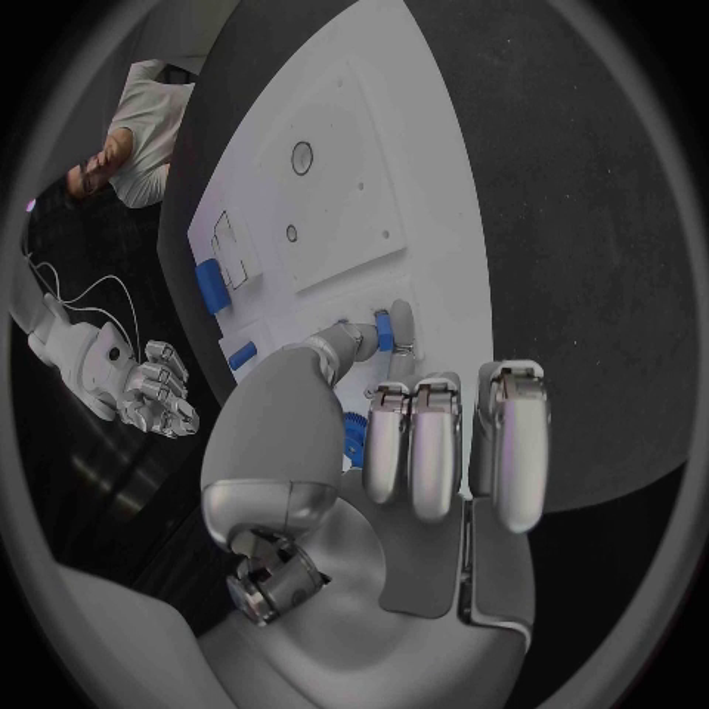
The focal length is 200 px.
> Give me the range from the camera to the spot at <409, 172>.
about 9.9 cm
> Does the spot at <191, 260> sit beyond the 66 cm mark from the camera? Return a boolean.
false
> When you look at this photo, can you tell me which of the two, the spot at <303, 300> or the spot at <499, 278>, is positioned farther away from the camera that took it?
the spot at <303, 300>
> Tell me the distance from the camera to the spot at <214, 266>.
about 21.3 cm
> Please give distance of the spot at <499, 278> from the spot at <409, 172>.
about 7.7 cm
